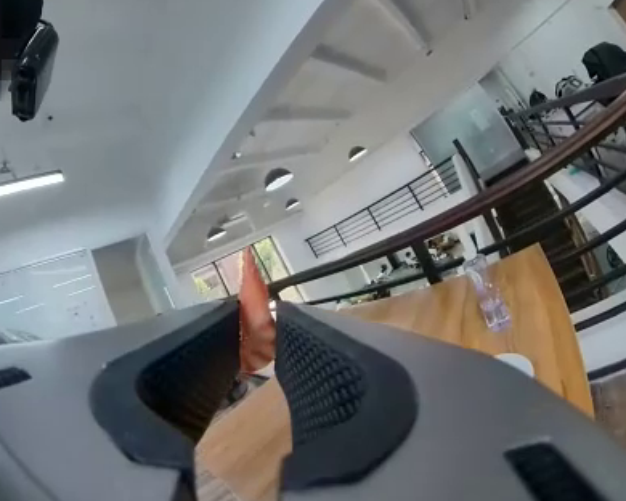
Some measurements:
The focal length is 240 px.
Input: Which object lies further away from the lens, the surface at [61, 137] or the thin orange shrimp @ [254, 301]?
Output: The surface at [61, 137]
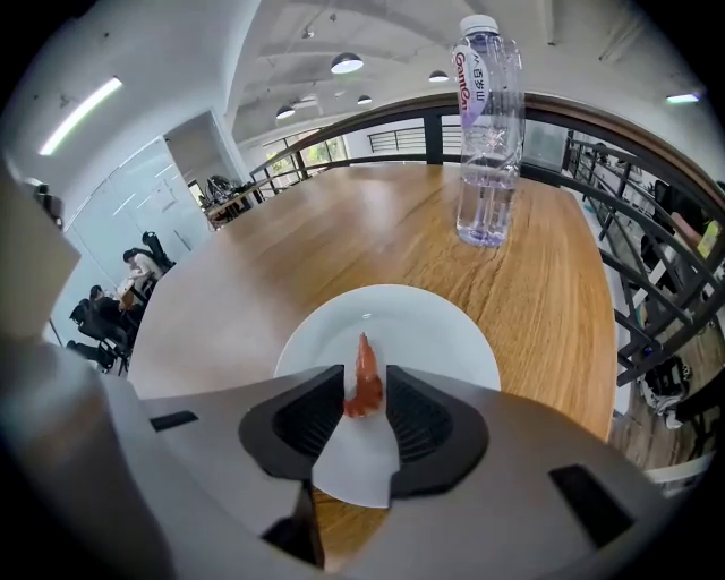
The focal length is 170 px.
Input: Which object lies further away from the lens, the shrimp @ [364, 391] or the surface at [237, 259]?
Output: The surface at [237, 259]
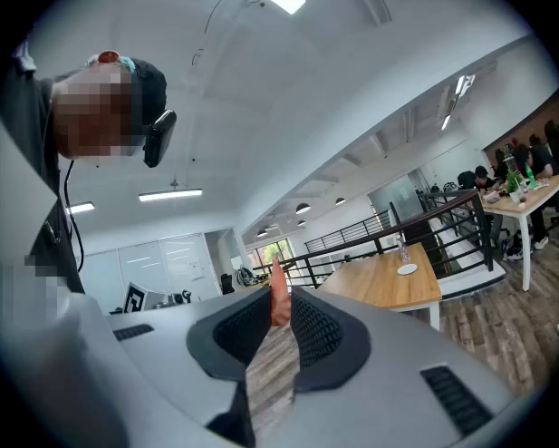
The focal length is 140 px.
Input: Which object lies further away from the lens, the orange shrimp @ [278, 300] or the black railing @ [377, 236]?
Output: The black railing
